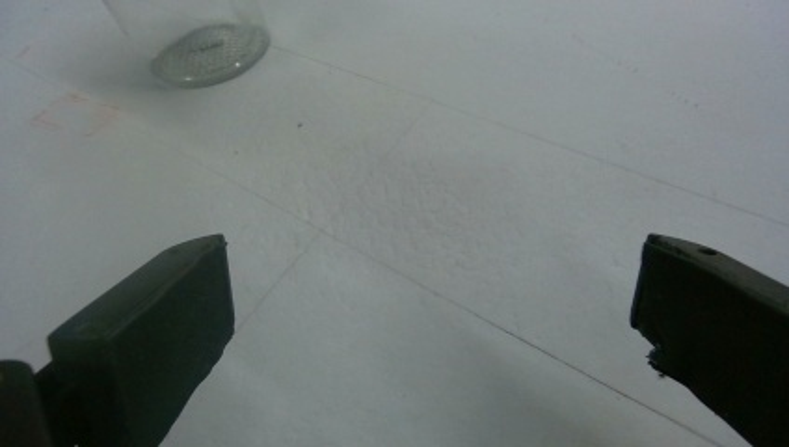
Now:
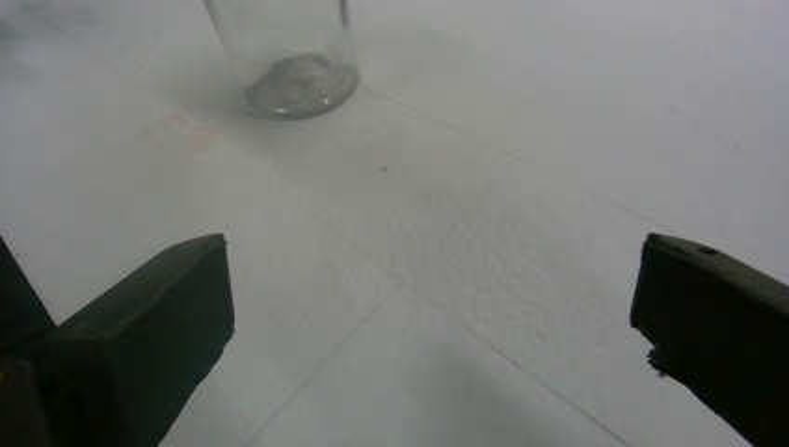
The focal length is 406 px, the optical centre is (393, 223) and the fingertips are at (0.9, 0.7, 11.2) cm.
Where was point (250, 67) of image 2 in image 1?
[152, 40]
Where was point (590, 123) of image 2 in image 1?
[503, 61]
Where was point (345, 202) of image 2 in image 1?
[260, 161]
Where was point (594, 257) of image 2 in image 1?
[509, 185]
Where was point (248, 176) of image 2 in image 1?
[157, 148]
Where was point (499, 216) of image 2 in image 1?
[416, 157]
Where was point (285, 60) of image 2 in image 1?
[189, 29]
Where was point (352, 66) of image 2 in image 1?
[261, 26]
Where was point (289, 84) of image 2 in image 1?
[195, 52]
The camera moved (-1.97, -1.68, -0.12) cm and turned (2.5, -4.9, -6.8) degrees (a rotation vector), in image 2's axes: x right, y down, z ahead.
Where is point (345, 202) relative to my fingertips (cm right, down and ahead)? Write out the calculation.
Same point in image 1: (260, 161)
Lens distortion: small
With the camera's turn undone = (260, 161) rotated by (-2.5, 4.9, 6.8) degrees = (305, 167)
Parallax in x = 305 - 345 = -40 px
Pixels from centre = 305 - 393 = -88 px
Depth = (focal length · move right - pixels from centre · move ahead) / parallax = (406 · (-1.97) - (-88) · (-0.12)) / (-40) = (-799.82 - 10.56) / (-40) = -810.38 / (-40) = 20.3 cm
Right of the camera = (x - centre x) · depth / focal length = (345 - 393) · 20.3 / 406 = -2.4 cm
Down from the camera = (y - centre y) · depth / focal length = (202 - 223) · 20.3 / 406 = -1.1 cm
From the fingertips = (right, down, depth) - fingertips = (-2.4, -1.1, 20.3) - (0.9, 0.7, 11.2) = (-3.3, -1.8, 9.1) cm
Between the fingers? no
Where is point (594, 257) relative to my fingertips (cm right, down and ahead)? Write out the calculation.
Same point in image 1: (509, 185)
Lens distortion: small
With the camera's turn undone = (509, 185) rotated by (-2.5, 4.9, 6.8) degrees = (550, 218)
Parallax in x = 550 - 594 = -44 px
Pixels from centre = 550 - 393 = 157 px
Depth = (focal length · move right - pixels from centre · move ahead) / parallax = (406 · (-1.97) - 157 · (-0.12)) / (-44) = (-799.82 - (-18.84)) / (-44) = -780.98 / (-44) = 17.7 cm
Right of the camera = (x - centre x) · depth / focal length = (594 - 393) · 17.7 / 406 = 8.8 cm
Down from the camera = (y - centre y) · depth / focal length = (257 - 223) · 17.7 / 406 = 1.5 cm
From the fingertips = (right, down, depth) - fingertips = (8.8, 1.5, 17.7) - (0.9, 0.7, 11.2) = (7.9, 0.8, 6.5) cm
Between the fingers? no
